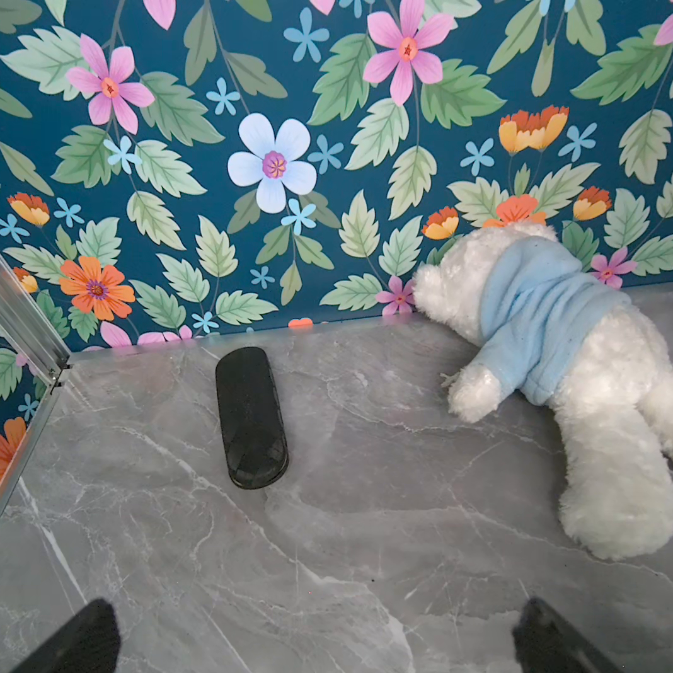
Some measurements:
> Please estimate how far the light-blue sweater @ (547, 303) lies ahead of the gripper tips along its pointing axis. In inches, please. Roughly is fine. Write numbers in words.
eleven inches
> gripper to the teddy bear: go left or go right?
right
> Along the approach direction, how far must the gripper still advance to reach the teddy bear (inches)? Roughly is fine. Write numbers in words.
ten inches
